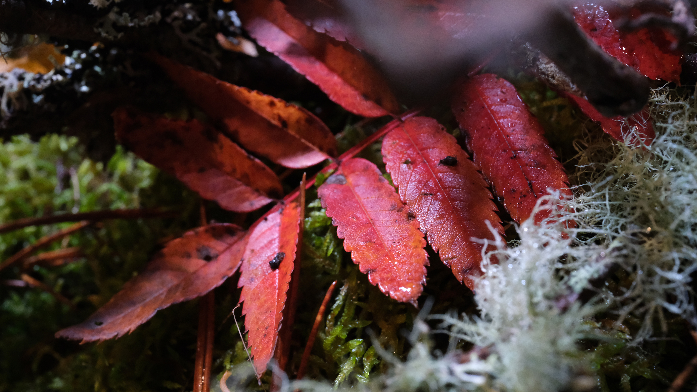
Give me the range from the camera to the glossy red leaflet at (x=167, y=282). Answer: Close to 8.8 centimeters.
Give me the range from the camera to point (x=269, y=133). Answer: Close to 9.6 centimeters.
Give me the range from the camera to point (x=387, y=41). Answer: Close to 9.1 centimeters.
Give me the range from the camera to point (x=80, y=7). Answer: Close to 9.2 centimeters.
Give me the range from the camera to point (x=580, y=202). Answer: Close to 7.8 centimeters.
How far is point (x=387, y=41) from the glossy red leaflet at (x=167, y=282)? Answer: The distance is about 6.0 centimeters.
